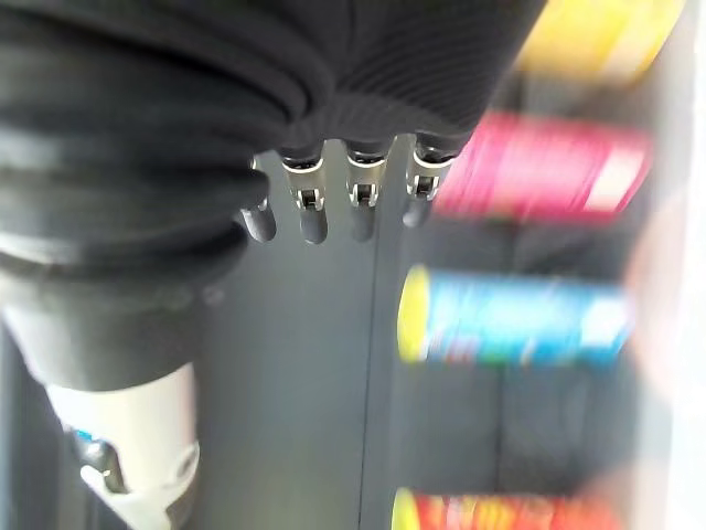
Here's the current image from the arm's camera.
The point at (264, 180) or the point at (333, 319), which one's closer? the point at (264, 180)
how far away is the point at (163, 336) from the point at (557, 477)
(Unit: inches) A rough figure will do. 21 in
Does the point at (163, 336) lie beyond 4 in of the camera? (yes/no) no
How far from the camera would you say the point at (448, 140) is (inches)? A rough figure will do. 4 in
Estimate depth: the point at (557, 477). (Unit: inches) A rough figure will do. 17 in
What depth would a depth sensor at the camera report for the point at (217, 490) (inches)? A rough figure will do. 21 in
